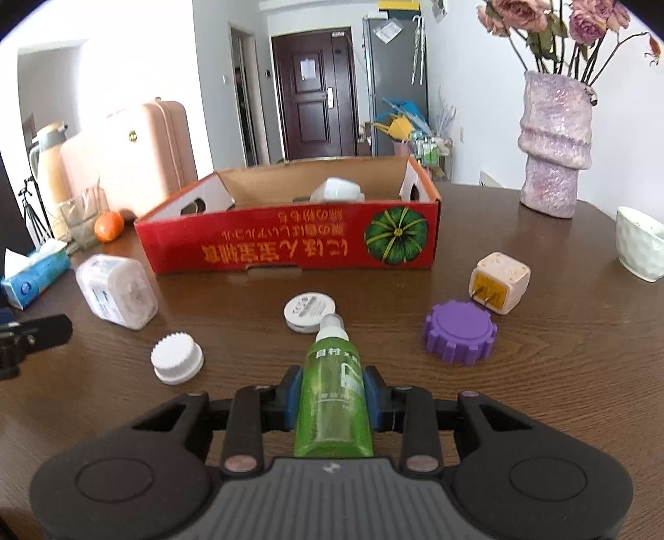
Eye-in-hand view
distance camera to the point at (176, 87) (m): 2.03
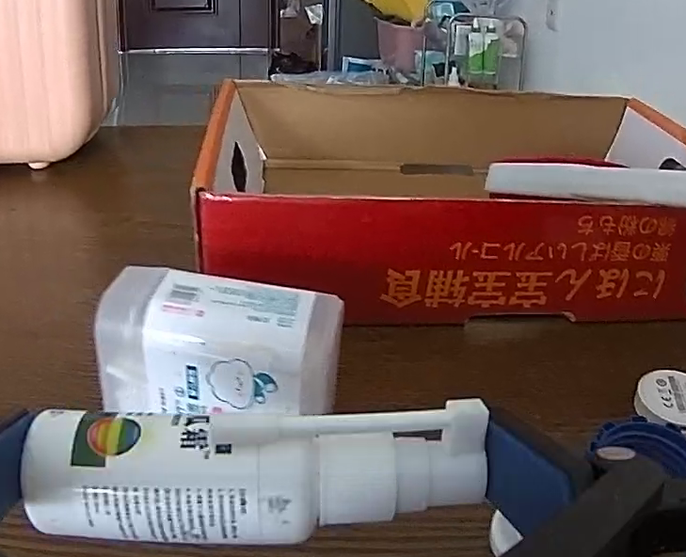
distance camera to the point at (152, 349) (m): 0.23
